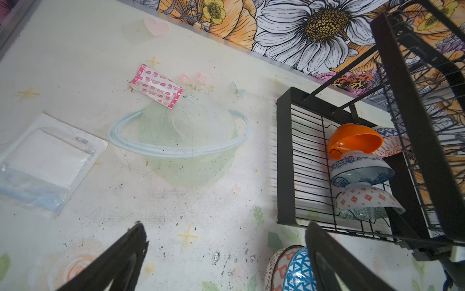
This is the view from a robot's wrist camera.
<question>vertically in the picture, does the blue-white geometric bowl seen at x=359, y=167 go down or up to reach the pink plaster packet?</question>
<answer>up</answer>
<question>In the picture, is the pink plaster packet further left or further right than the blue-white geometric bowl seen at x=359, y=167?</question>
<answer>left</answer>
